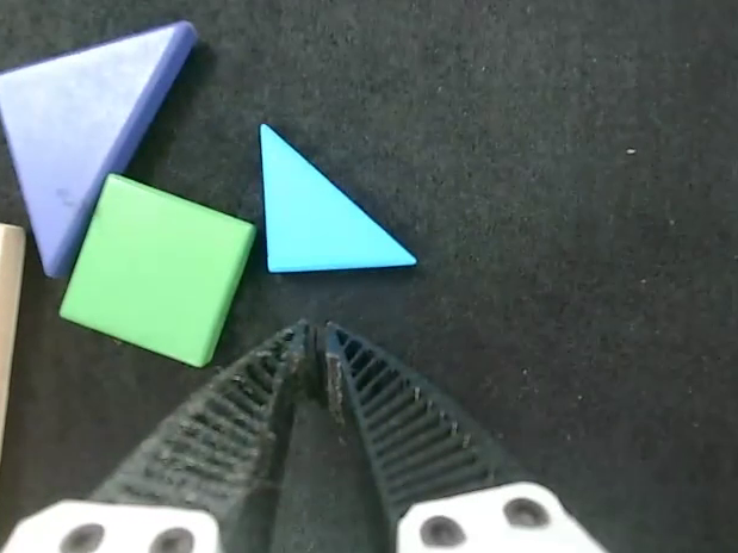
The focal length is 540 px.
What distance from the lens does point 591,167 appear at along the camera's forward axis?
5.37 inches

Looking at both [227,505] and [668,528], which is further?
[668,528]

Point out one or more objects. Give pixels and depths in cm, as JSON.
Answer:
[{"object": "green square", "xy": [159, 271], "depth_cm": 13.0}, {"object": "dark blue triangle", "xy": [82, 104], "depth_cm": 12.8}, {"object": "light blue triangle", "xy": [314, 218], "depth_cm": 12.7}]

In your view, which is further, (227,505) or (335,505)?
(335,505)

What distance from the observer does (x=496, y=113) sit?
0.136 m

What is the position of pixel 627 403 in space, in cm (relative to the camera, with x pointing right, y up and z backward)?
(6.5, -3.2, -13.8)

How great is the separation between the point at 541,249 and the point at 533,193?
0.047 feet

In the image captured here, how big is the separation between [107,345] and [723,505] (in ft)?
0.528

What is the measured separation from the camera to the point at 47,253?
0.425 ft

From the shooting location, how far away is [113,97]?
0.417 ft

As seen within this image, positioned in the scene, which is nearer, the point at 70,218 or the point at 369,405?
the point at 369,405

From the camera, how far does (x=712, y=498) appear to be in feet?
0.454

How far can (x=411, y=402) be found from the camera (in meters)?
0.103

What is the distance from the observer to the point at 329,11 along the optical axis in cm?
13.5

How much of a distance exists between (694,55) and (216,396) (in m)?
0.139

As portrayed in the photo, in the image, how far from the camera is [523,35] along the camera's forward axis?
0.446 ft

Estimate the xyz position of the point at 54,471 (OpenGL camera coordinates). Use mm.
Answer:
(-80, -50, -138)

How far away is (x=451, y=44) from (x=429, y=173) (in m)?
0.033
